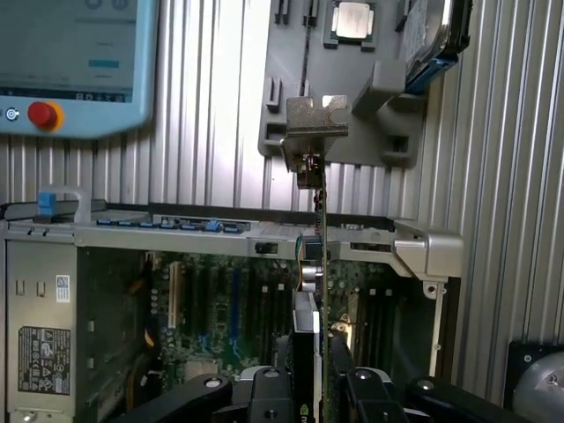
(1) Give me the range from the camera to the point at (43, 403). A rough figure will do.
Solution: 32 cm.
(2) Give an estimate of the distance between the point at (276, 144) and the point at (43, 403). A rough figure will do.
Solution: 35 cm.
(3) Has the point at (448, 275) got more than 50 cm of space between it and the camera?
Solution: No.
(4) Tell me the distance from the viewpoint to the point at (292, 211). A rough figure will do.
Solution: 46 cm.
(5) What depth would a depth sensor at the camera report for the point at (276, 144)? A rough figure will do.
Solution: 42 cm.
(6) How far is the point at (33, 237) from me, looking through this camera? A rough figure will do.
Solution: 31 cm.
